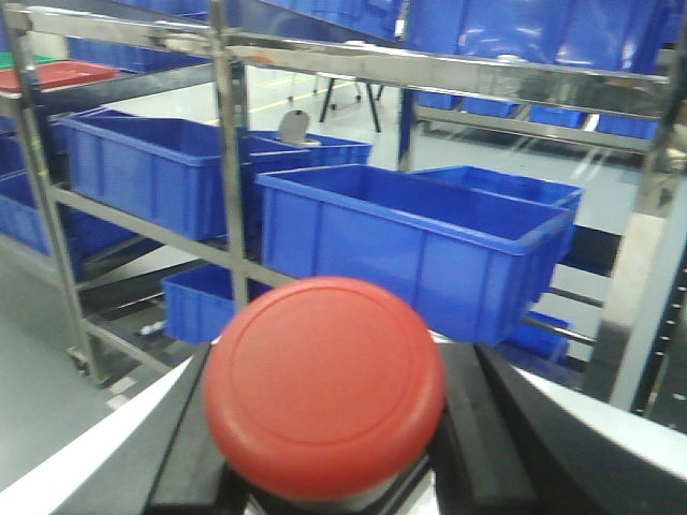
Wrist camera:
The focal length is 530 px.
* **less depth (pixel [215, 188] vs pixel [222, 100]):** pixel [222, 100]
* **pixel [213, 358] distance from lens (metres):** 0.087
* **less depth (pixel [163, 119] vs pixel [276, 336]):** pixel [276, 336]
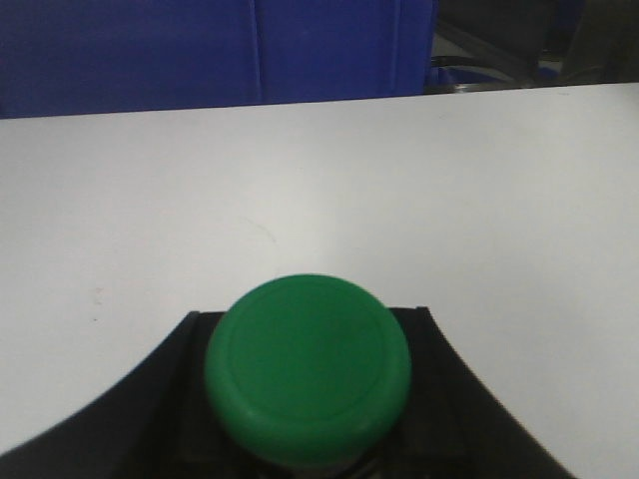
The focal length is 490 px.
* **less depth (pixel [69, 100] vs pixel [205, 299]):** pixel [205, 299]
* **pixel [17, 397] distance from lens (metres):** 0.163
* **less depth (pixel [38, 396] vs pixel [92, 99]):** pixel [38, 396]
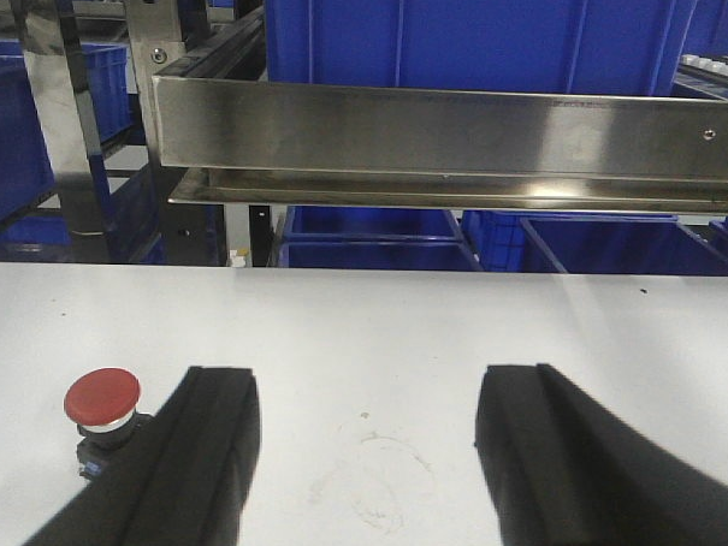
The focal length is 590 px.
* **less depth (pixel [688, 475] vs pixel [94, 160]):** pixel [688, 475]
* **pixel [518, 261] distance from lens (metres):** 1.187
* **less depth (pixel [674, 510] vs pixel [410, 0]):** pixel [674, 510]
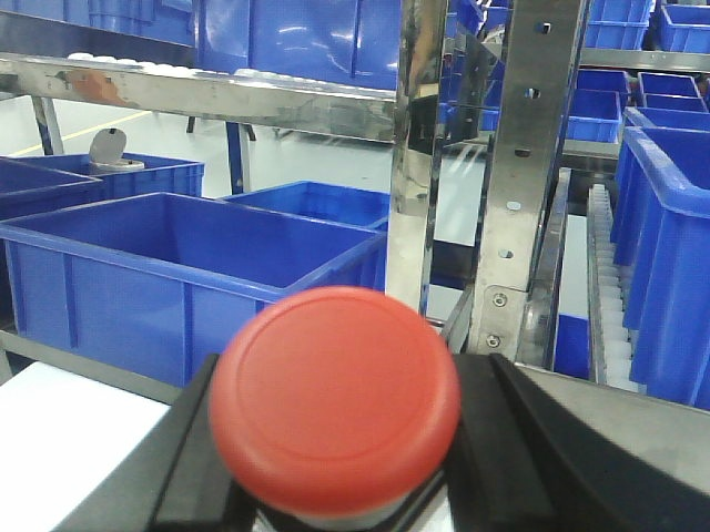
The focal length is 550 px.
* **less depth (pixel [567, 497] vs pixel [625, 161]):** pixel [567, 497]
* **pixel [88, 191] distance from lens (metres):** 1.058
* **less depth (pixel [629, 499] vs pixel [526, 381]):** pixel [629, 499]
